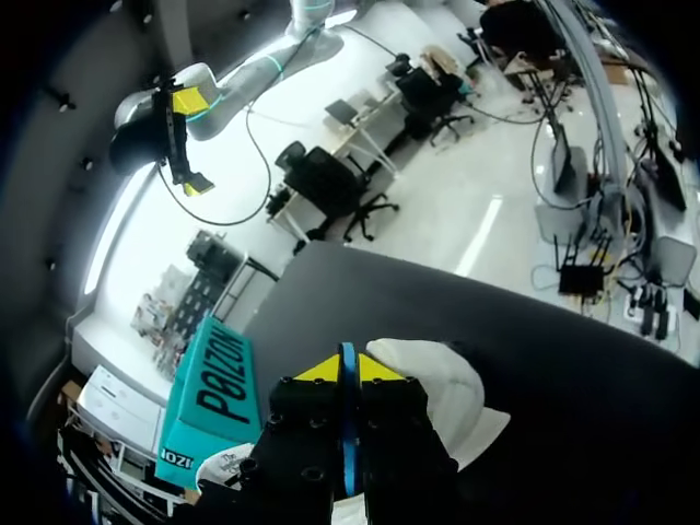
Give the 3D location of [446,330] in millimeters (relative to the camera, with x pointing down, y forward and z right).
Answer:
(64, 219, 99)

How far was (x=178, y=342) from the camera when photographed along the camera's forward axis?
243.7cm

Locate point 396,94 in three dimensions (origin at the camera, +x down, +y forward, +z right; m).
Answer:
(-2.442, 2.523, 0.639)

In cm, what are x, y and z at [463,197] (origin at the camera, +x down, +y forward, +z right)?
(-52.6, 150.8, 82.8)

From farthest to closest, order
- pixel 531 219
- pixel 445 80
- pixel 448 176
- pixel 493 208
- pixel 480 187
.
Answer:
pixel 445 80 > pixel 448 176 > pixel 480 187 > pixel 493 208 > pixel 531 219

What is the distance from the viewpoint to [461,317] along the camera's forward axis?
0.216m

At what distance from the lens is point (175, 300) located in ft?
6.995

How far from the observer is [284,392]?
3.11 inches

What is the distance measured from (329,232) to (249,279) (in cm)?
122.3

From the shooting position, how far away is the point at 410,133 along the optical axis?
3.004 meters

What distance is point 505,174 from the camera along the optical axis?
4.178 feet

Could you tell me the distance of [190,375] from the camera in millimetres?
318

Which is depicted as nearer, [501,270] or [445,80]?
[501,270]

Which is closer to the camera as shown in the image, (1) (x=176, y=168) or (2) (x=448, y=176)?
(1) (x=176, y=168)

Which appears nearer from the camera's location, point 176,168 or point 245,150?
point 176,168

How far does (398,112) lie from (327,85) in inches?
49.75

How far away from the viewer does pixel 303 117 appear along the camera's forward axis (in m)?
2.670

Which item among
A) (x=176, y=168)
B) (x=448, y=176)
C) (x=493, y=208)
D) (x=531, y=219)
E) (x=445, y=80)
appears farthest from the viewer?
(x=445, y=80)

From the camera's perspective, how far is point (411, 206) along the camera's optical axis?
1.966 m

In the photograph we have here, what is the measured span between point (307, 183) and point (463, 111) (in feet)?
8.282

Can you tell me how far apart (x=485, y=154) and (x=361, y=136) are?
1.851 metres

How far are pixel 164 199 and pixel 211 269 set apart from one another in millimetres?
1233

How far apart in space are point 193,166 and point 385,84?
3323mm
